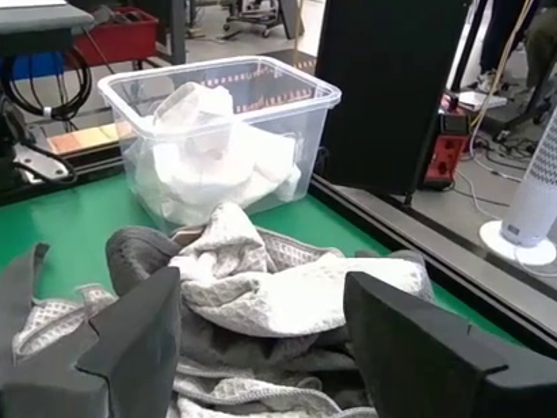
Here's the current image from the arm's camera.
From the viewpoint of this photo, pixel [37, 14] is 79.8 cm away.
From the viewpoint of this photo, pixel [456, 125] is 219.1 cm away.
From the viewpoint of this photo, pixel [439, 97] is 195.7 cm away.
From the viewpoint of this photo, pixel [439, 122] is 217.8 cm away.
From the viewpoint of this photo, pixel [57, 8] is 83.4 cm away.
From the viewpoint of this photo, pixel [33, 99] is 136.1 cm away.
